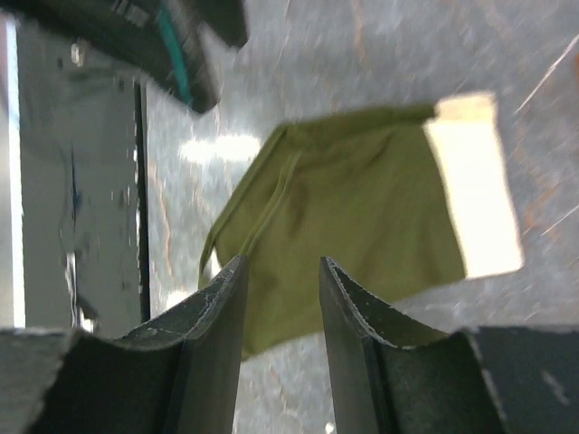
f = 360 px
Using depth, how far is the spot at [137, 223] from the spot at [78, 136]? [inches] 3.8 in
quick check: the spot at [413, 259] or the spot at [351, 334] closer to cam? The spot at [351, 334]
Checking: how far is the spot at [137, 223] from my camera right now? [inches] 11.9 in
